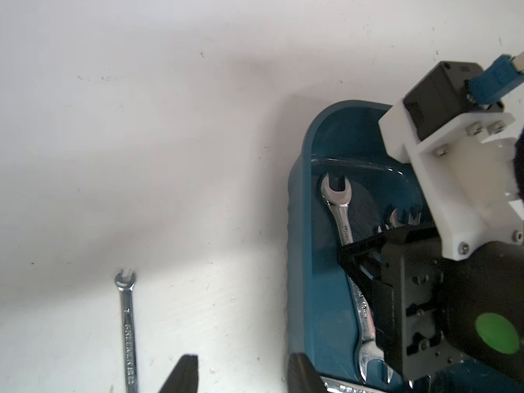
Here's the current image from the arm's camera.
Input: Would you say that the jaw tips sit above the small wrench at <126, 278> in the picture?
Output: no
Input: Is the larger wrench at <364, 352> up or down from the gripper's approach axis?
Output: down
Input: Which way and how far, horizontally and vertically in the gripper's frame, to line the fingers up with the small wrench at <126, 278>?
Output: left 3.5 inches; down 1.5 inches
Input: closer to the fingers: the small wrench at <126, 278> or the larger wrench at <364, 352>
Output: the small wrench
